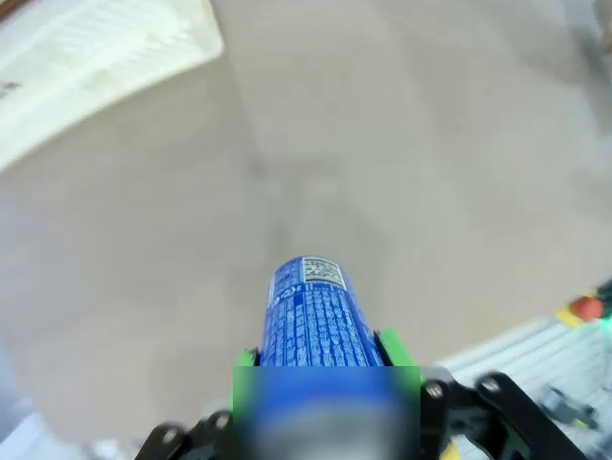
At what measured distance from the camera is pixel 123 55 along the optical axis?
0.318 meters

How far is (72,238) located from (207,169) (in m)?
0.178

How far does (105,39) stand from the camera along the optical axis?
1.030ft

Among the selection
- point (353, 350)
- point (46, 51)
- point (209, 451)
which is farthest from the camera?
point (46, 51)

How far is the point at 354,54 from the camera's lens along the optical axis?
34.1 centimetres

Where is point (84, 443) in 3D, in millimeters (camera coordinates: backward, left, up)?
(-385, 318, -296)

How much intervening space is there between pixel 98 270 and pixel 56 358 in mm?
146

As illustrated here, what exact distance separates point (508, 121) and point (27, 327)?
0.639 meters

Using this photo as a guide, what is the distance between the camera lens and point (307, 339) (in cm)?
11.7

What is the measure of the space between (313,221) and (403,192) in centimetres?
9.8

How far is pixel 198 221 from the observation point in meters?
0.358

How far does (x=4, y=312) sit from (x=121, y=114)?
1.014 feet

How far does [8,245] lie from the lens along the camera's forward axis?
1.146 feet

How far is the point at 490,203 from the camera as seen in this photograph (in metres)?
0.369

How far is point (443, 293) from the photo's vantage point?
379 mm

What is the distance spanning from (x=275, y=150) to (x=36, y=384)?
44.6 cm

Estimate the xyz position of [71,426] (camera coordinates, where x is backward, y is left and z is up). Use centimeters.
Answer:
(-37.9, 33.0, -26.7)

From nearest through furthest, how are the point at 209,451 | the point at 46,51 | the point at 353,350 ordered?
1. the point at 209,451
2. the point at 353,350
3. the point at 46,51

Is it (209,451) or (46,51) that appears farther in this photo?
(46,51)

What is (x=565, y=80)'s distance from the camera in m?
0.355

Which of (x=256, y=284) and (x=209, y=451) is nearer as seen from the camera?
(x=209, y=451)

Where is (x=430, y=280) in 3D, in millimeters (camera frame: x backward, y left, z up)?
(-377, -135, -54)

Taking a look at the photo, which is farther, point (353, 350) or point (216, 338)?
point (216, 338)
